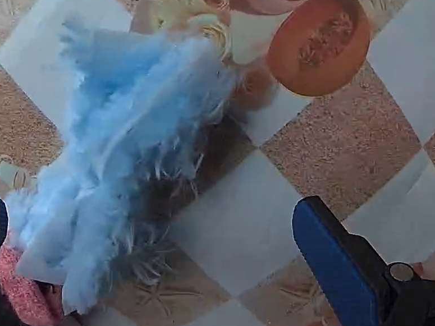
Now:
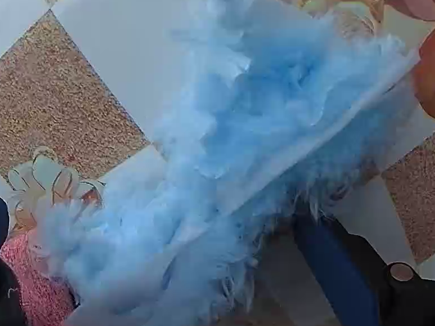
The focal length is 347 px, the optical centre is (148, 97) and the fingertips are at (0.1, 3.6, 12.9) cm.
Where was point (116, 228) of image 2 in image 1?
[45, 202]
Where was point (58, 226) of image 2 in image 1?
[12, 208]
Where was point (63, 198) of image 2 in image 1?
[18, 189]
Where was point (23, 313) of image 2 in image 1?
out of view
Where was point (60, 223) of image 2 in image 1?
[13, 205]
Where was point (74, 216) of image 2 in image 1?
[22, 199]
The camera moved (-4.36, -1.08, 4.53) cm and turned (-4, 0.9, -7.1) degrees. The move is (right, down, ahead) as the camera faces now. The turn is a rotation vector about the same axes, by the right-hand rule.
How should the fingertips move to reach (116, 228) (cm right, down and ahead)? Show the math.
In image 1: (45, 202)
Lens distortion: too large to triangulate
Estimated depth: about 10.1 cm
Right of the camera: about -1.0 cm
Down from the camera: about 4.0 cm
Offset = (right, down, depth) - fingertips = (-1.0, 4.0, 10.1) - (0.1, 3.6, 12.9) = (-1.1, 0.4, -2.8) cm
Would the fingertips close on that exact spot? maybe
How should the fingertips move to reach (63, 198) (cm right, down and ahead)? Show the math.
In image 1: (18, 189)
Lens distortion: too large to triangulate
Estimated depth: about 13.7 cm
Right of the camera: about -3.5 cm
Down from the camera: about 4.2 cm
Offset = (right, down, depth) - fingertips = (-3.5, 4.2, 13.7) - (0.1, 3.6, 12.9) = (-3.6, 0.6, 0.8) cm
Would the fingertips close on that exact spot? maybe
